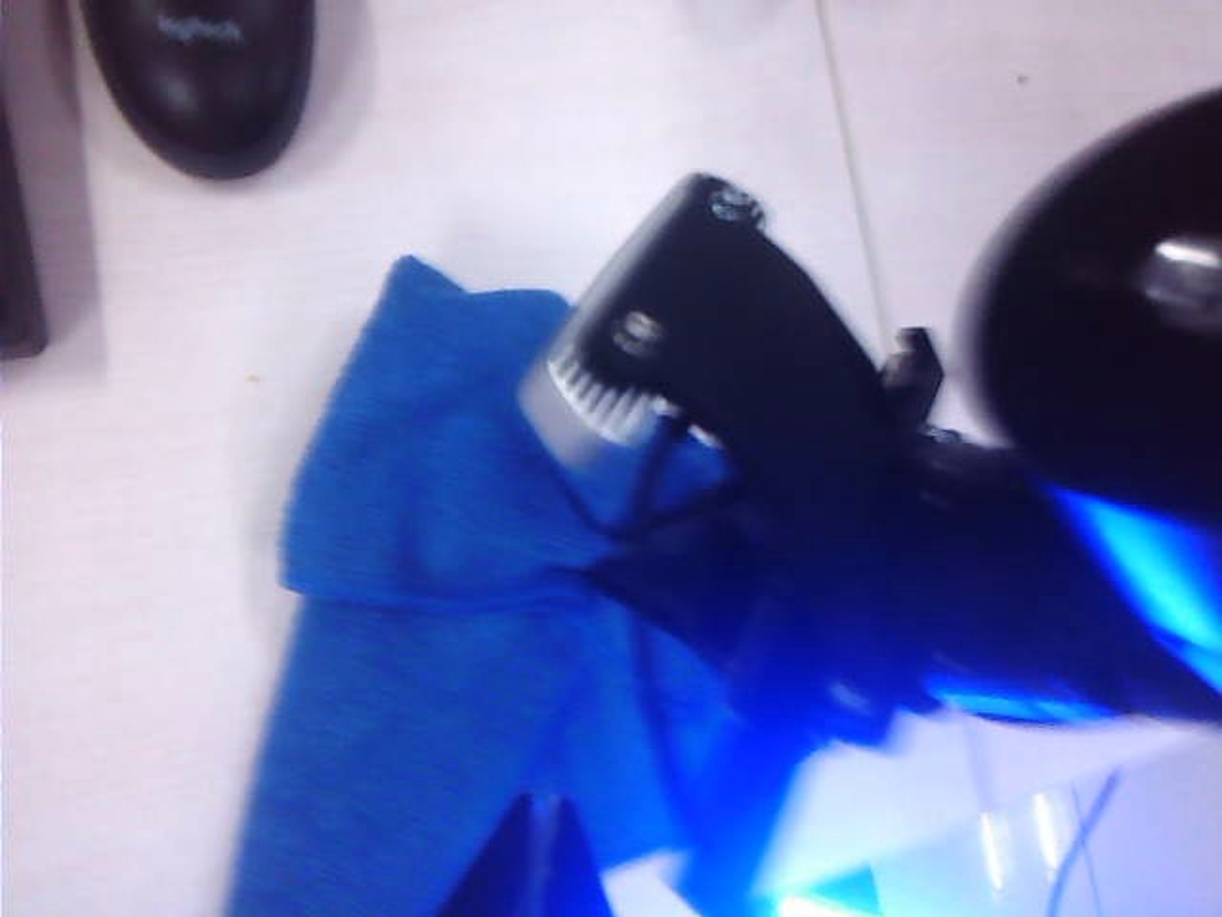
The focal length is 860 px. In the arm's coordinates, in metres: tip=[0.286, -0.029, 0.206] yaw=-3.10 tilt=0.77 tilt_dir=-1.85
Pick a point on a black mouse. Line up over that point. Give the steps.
Black mouse: at (205, 75)
Spot straight below the gripper: (419, 708)
Error right in the image ≈ -0.073 m
Error up in the image ≈ 0.171 m
Image right, in the arm's axes = (cos(yaw), sin(yaw)) = (cos(-3.10), sin(-3.10)) = (-0.999, -0.042)
Image up, in the arm's axes = (-sin(yaw), cos(yaw)) = (0.042, -0.999)
Move = error right × image right + error up × image up = -0.073 × (-0.999, -0.042) + 0.171 × (0.042, -0.999) = (0.080, -0.168) m
Target = tip + move = (0.286, -0.029) + (0.080, -0.168) = (0.366, -0.197) m
Distance to move = √(0.080² + (-0.168)²) = 0.186 m
Lined up already (within 0.02 m)? 0.186 ≥ 0.02, so no
